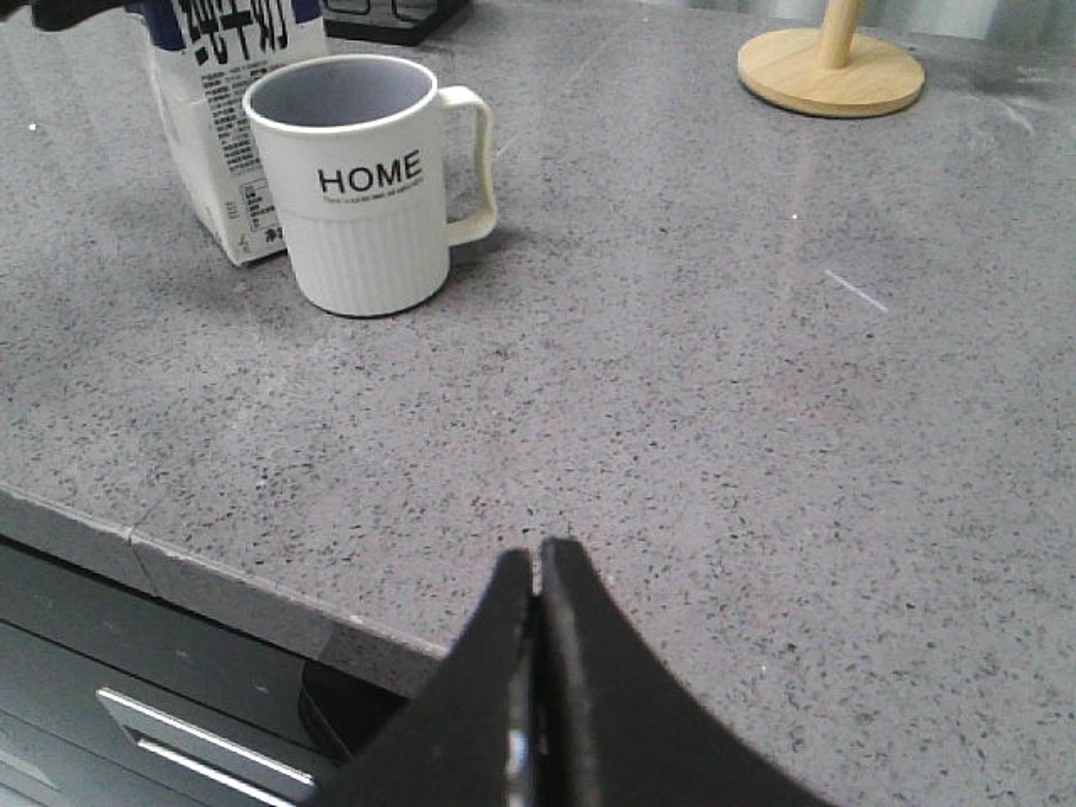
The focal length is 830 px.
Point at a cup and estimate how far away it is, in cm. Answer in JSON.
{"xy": [348, 135], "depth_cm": 33.0}
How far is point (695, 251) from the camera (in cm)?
43.6
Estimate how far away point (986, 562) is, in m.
0.29
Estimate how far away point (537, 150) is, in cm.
52.3
